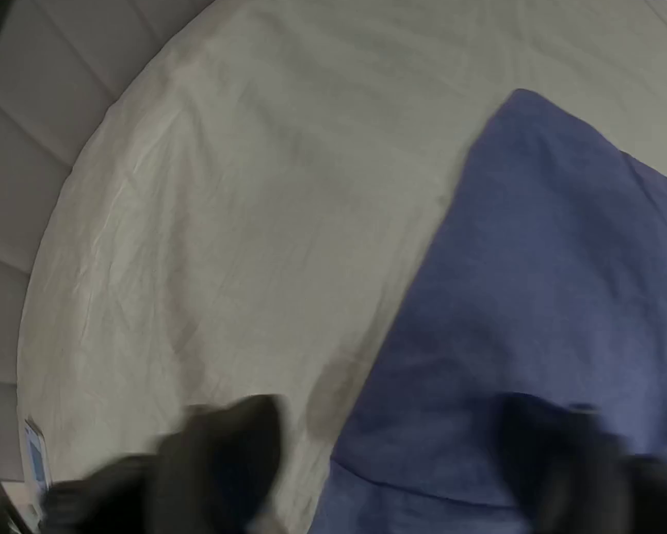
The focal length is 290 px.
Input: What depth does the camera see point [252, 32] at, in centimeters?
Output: About 26.7 centimeters from the camera.
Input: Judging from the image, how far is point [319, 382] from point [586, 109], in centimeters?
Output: Somewhere around 23.1 centimeters.
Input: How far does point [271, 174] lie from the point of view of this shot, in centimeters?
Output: Somewhere near 16.7 centimeters.
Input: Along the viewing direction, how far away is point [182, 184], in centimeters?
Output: Looks like 19.1 centimeters.
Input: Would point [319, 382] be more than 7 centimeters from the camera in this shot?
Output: Yes.
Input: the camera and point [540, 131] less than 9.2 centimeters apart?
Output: No.
